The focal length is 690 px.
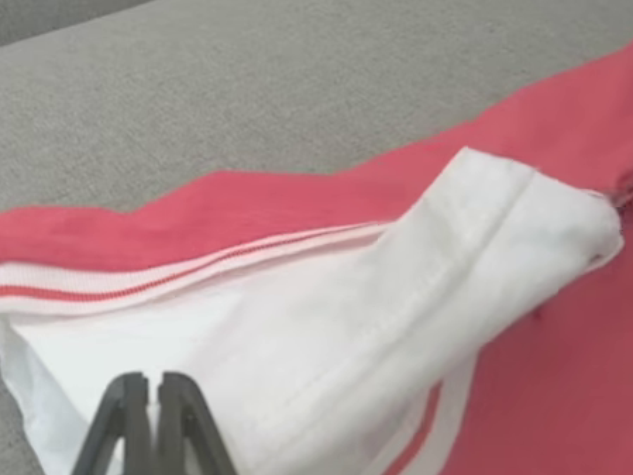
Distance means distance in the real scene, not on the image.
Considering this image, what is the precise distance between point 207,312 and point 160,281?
20 mm

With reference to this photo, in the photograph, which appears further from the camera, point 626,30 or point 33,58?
point 626,30

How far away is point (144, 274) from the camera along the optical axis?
0.175 m

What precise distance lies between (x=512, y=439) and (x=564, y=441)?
16mm

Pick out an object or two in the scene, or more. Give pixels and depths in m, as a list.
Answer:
- garment (604,365): 0.228 m

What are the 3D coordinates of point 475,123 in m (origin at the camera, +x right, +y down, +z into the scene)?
(0.059, -0.042, 0.293)

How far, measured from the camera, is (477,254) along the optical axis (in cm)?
15.9

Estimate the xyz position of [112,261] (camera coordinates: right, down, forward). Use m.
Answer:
(-0.054, 0.006, 0.179)

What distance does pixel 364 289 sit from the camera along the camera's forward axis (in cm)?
15.3

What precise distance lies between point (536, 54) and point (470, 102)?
66mm

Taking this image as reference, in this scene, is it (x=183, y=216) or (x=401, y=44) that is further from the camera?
(x=401, y=44)

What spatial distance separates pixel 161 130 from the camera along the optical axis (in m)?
0.281

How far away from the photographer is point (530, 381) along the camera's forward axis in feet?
0.709

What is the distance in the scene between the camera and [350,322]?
0.480 feet

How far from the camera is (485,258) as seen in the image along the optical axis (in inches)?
6.28

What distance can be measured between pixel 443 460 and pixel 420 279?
0.058 m

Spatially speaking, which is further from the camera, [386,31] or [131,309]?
[386,31]

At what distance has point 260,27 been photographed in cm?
36.4
